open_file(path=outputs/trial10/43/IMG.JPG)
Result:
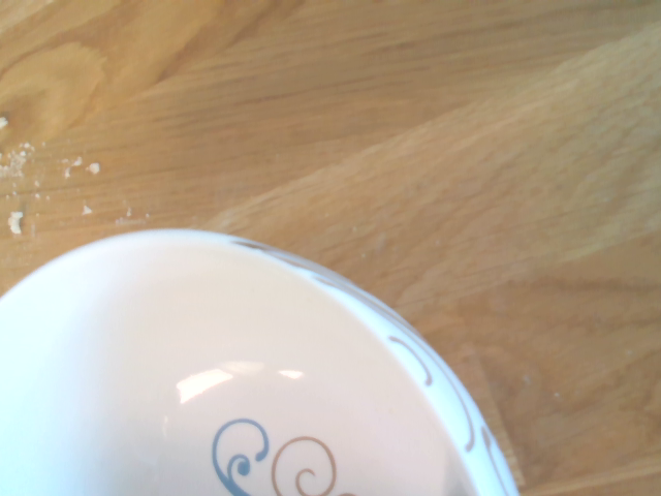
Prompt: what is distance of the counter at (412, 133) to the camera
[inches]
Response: Approx. 7.2 in.

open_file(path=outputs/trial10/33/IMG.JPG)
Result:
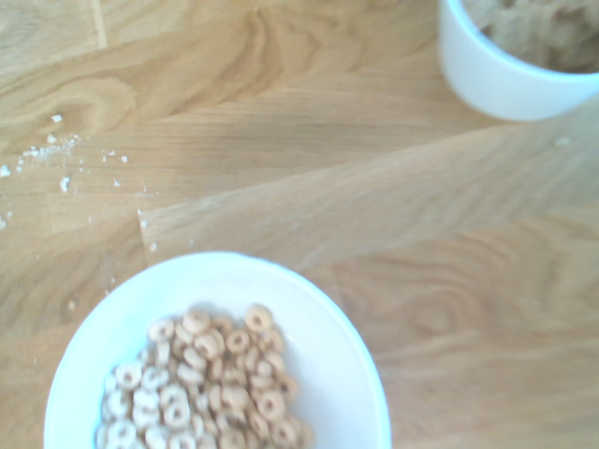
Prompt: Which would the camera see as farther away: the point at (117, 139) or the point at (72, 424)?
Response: The point at (117, 139).

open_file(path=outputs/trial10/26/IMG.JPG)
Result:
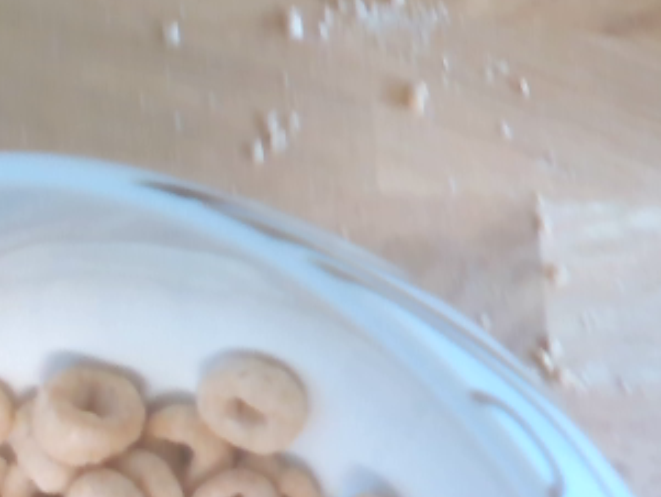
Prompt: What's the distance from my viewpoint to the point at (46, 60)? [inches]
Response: Approx. 11.5 in.

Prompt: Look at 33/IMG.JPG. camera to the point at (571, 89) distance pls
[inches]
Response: Approx. 10.0 in.

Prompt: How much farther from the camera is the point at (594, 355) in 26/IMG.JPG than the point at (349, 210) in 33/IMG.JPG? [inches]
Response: 1.9 in.

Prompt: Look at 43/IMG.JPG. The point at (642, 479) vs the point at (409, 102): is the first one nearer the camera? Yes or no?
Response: Yes.

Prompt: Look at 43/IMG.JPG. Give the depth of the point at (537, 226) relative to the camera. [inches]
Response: Approx. 6.6 in.

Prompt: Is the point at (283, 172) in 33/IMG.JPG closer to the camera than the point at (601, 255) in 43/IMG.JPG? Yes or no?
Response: No.

